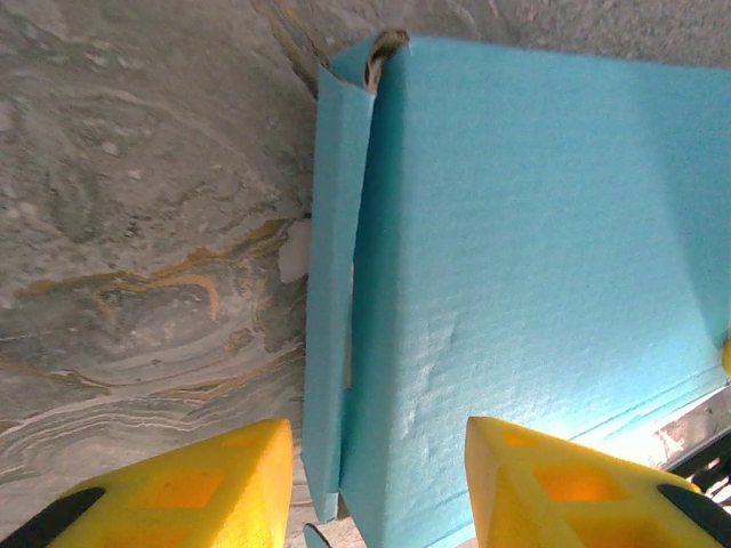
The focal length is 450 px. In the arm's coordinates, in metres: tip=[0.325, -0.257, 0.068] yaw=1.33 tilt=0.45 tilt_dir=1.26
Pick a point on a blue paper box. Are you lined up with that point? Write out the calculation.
Blue paper box: pixel (521, 208)
Spot straight below the gripper: (330, 367)
Gap right in the picture: about 0.055 m
Gap up in the picture: about 0.034 m
Picture right, in the arm's axes = (cos(yaw), sin(yaw)) = (cos(1.33), sin(1.33)) = (0.238, 0.971)
Picture up, in the arm's axes = (-sin(yaw), cos(yaw)) = (-0.971, 0.238)
Move = gap right * picture right + gap up * picture up = 0.055 * (0.238, 0.971) + 0.034 * (-0.971, 0.238) = (-0.020, 0.061) m
Target = tip + move = (0.325, -0.257) + (-0.020, 0.061) = (0.305, -0.196) m
Distance to move = sqrt((-0.020)^2 + 0.061^2) = 0.064 m
Lined up (within 0.02 m)? 0.064 >= 0.02, so no
